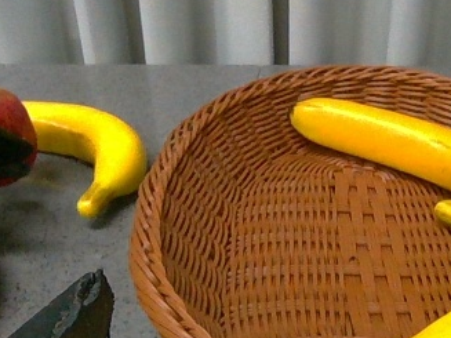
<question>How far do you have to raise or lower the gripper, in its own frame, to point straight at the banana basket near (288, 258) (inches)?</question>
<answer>5.7 inches down</answer>
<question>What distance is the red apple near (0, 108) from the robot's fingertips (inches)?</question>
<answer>12.9 inches</answer>
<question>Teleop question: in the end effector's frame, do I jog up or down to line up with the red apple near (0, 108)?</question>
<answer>down</answer>
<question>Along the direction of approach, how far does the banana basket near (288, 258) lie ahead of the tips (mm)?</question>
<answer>181 millimeters</answer>
